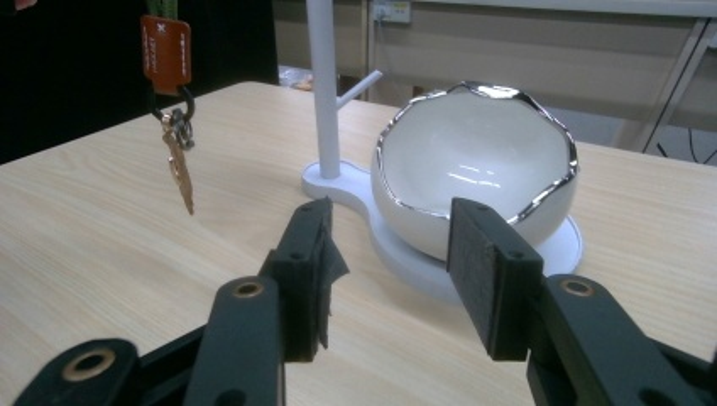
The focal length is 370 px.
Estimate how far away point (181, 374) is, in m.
0.063
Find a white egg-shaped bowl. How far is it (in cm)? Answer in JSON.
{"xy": [474, 146], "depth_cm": 28.8}
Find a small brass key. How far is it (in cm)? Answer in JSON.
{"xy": [178, 129], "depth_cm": 21.7}
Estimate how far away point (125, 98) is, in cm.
97.1
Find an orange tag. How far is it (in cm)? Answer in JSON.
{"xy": [164, 32], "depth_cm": 19.5}
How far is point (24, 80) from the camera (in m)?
0.810
